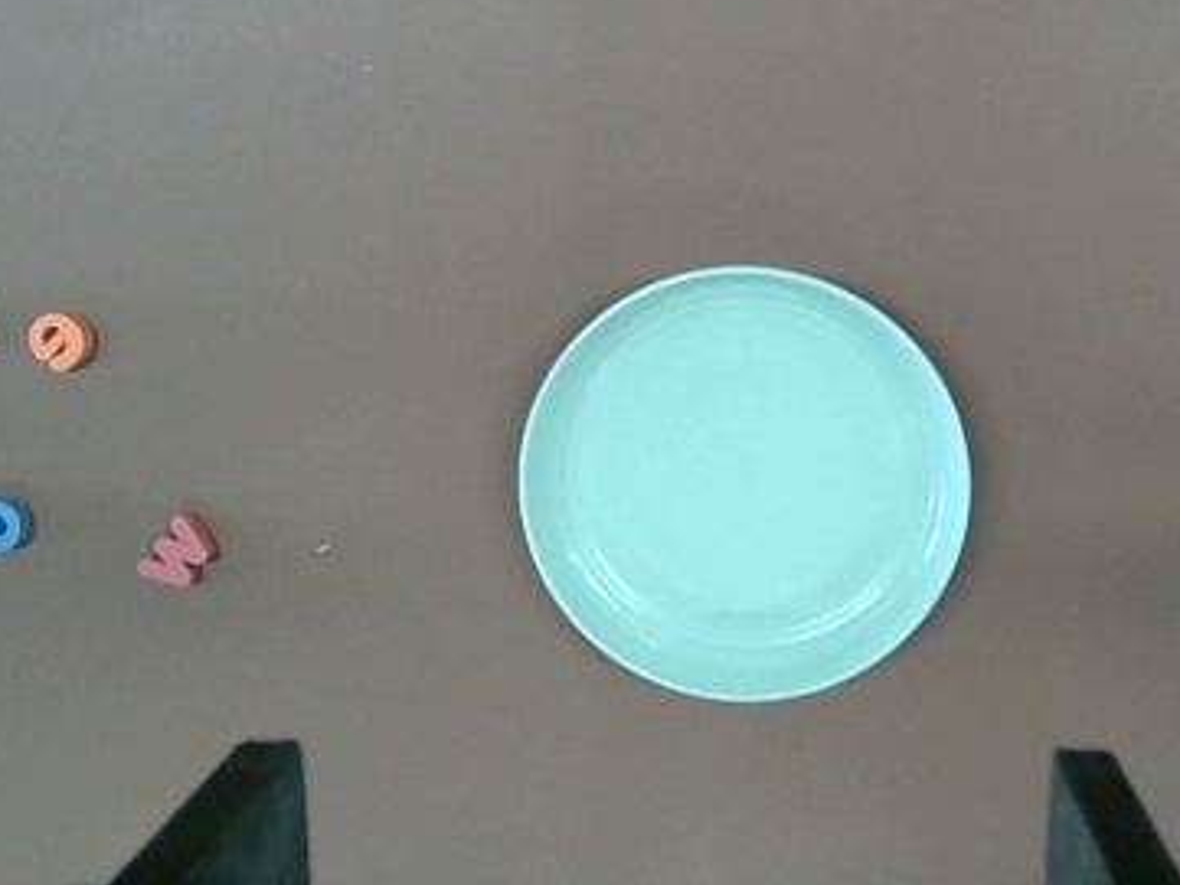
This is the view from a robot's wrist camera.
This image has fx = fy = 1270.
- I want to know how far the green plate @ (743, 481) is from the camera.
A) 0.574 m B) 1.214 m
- A) 0.574 m
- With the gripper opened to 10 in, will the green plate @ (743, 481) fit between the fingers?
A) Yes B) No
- A) Yes
